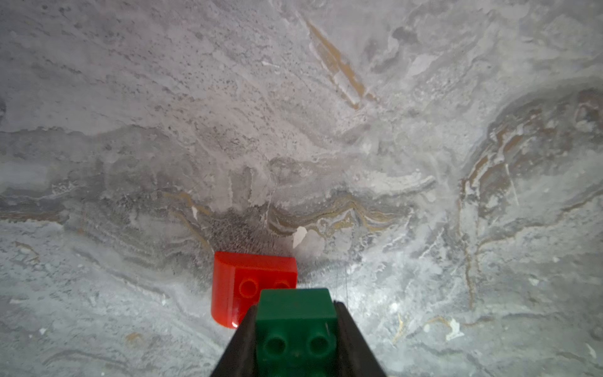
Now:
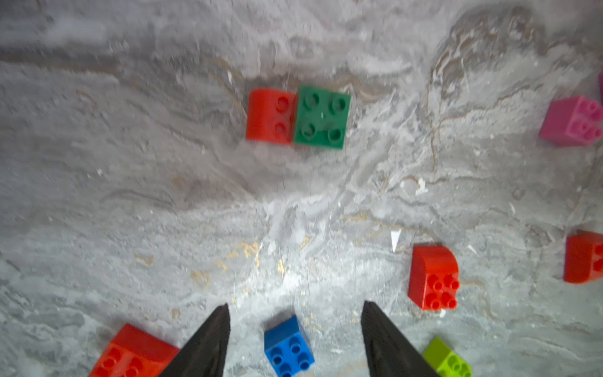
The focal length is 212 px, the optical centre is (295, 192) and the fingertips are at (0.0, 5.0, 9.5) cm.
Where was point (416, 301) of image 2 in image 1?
out of view
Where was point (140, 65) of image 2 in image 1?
[88, 208]
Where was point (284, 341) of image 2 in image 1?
out of view
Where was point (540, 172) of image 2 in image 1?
out of view
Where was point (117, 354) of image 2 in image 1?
out of view
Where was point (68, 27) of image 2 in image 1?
[7, 173]
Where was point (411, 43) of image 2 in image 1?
[433, 151]
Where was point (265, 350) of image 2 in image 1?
out of view
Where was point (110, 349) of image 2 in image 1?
out of view
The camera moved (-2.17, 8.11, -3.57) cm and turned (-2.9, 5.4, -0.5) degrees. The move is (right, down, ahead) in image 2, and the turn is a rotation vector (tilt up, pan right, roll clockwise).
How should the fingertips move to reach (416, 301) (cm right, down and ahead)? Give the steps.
Same point in image 1: out of view, so can't triangulate
Depth by eye ≈ 18.7 cm
Right of the camera ≈ 10.7 cm
Down from the camera ≈ 9.0 cm
Offset = (right, down, depth) - fingertips = (10.7, 9.0, 18.7) - (0.0, 5.0, 9.5) = (10.7, 4.0, 9.2) cm
Between the fingers? no
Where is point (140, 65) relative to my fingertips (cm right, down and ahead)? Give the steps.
Same point in image 1: (88, 208)
Lens distortion: small
With the camera's turn undone = (88, 208) rotated by (2.9, -5.4, 0.5) degrees = (45, 196)
Shift in y = 196 - 65 = 131 px
Pixels from centre = 196 - 192 = 4 px
Depth = (focal length · move down - pixels from centre · move ahead) / shift = (212 · 8.11 - 4 · (-3.57)) / 131 = (1719.32 - (-14.28)) / 131 = 1733.6 / 131 = 13.2 cm
Right of the camera ≈ -9.7 cm
Down from the camera ≈ -7.4 cm
Offset = (right, down, depth) - fingertips = (-9.7, -7.4, 13.2) - (0.0, 5.0, 9.5) = (-9.7, -12.4, 3.7) cm
Between the fingers? no
